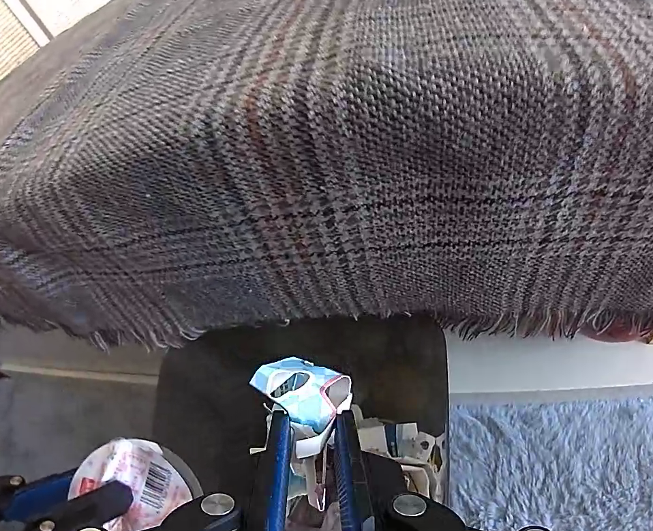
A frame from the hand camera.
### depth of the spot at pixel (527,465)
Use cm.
~36.7 centimetres

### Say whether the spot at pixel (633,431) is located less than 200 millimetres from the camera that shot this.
no

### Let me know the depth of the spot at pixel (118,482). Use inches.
~6.0 inches

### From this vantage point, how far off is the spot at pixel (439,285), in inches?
~7.7 inches

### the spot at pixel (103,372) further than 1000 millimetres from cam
no

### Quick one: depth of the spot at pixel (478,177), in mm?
~137 millimetres

